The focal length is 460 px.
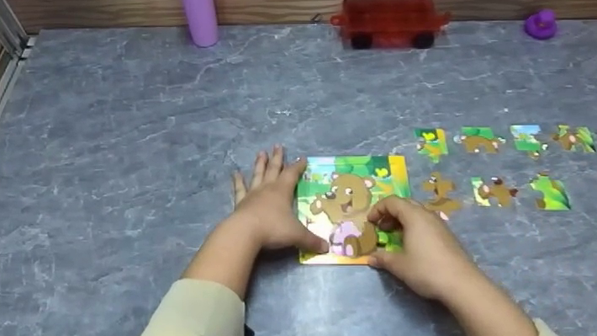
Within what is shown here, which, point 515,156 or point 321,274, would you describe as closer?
point 321,274

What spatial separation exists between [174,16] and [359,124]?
36.6 centimetres

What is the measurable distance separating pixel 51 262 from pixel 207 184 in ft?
0.707

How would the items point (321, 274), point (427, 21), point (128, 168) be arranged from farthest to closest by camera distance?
point (427, 21), point (128, 168), point (321, 274)

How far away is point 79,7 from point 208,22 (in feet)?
0.782

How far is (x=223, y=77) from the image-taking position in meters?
0.720

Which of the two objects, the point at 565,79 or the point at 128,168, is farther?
the point at 565,79

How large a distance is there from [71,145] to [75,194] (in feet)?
0.280

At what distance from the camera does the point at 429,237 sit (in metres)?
0.506

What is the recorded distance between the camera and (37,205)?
2.003 feet

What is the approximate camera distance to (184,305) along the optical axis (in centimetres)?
42.6

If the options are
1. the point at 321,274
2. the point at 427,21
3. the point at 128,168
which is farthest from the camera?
the point at 427,21

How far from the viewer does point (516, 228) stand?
1.982 ft

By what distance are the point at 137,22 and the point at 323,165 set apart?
16.80 inches

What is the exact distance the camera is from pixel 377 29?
0.724 m

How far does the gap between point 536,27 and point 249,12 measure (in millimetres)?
478

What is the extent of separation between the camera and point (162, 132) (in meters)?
0.669

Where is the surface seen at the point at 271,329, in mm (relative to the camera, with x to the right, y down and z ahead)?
(-32, 179, 541)

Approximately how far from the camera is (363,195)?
618 mm

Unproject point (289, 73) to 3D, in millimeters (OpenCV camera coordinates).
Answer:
(-14, -152, 725)

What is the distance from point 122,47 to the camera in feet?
2.471

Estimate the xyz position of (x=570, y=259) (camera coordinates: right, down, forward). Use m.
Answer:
(0.322, 0.106, 0.588)
